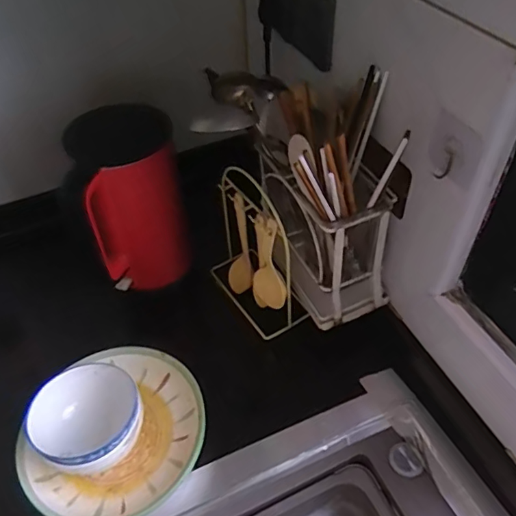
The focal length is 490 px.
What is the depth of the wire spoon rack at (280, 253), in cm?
66.3
